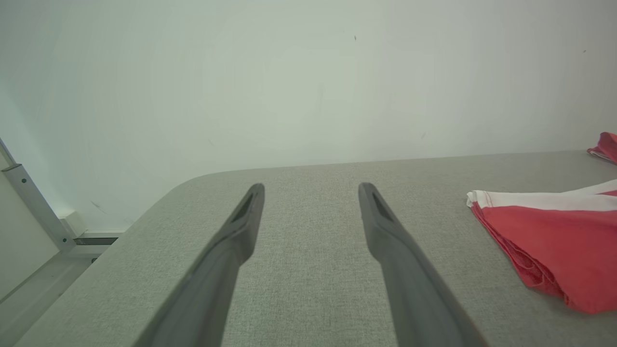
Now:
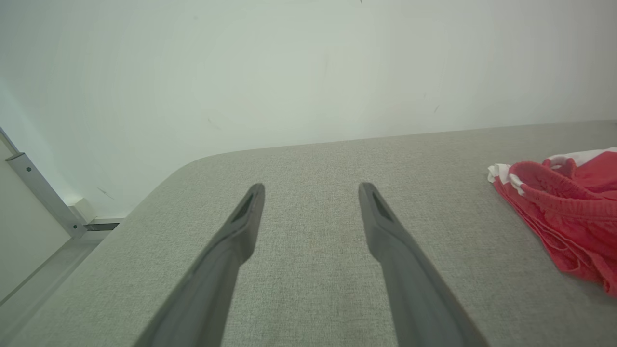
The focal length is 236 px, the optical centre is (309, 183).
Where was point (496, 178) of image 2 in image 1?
[474, 203]
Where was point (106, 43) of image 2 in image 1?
[114, 64]
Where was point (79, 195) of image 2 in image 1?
[71, 208]
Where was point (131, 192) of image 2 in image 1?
[125, 206]
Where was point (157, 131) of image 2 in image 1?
[156, 148]
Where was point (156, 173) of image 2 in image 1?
[152, 189]
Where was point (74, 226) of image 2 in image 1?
[63, 240]
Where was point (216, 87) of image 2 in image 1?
[217, 110]
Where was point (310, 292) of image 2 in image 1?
[305, 305]
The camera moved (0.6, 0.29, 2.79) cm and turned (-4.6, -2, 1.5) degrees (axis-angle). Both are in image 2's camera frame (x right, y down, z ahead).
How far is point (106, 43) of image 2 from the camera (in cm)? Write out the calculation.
Same point in image 1: (114, 64)
Lens distortion: too large to triangulate
Depth by eye ≈ 57.6 cm
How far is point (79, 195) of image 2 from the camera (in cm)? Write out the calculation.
Same point in image 1: (71, 208)
Lens distortion: too large to triangulate
Depth by eye ≈ 84.8 cm
